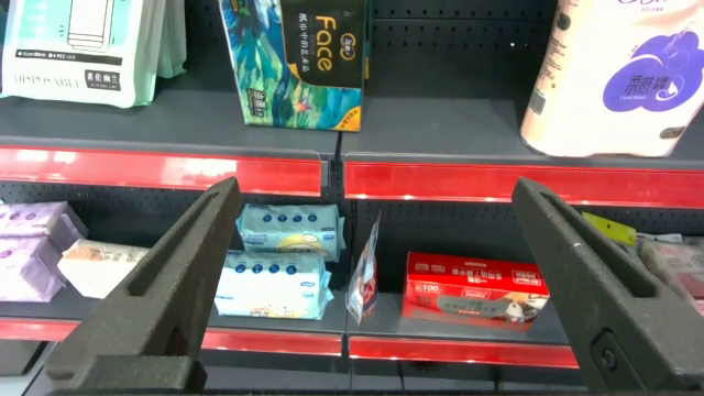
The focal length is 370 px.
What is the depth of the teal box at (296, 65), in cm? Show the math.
Actual span ≈ 13.8 cm
Edge pixels: (233, 65), (366, 65)
Span in the image = 366 - 233 = 133 px
Distance from the camera = focal length × actual span / span in the image = 370 × 13.8 / 133 = 38.4 cm
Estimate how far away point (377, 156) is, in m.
0.391
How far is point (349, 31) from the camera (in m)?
0.345
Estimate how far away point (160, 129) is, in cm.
41.9
